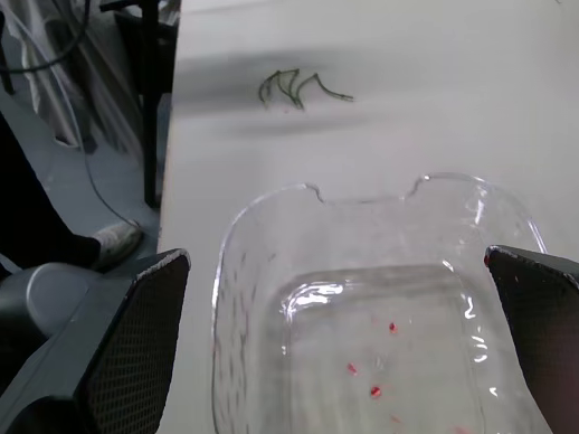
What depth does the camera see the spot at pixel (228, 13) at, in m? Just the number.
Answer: 0.492
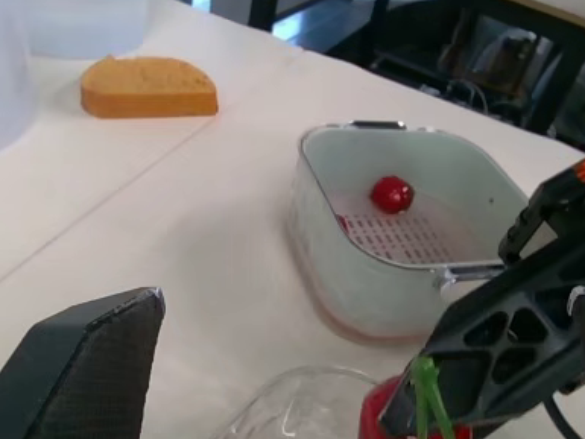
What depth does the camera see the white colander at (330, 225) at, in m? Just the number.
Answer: 0.344
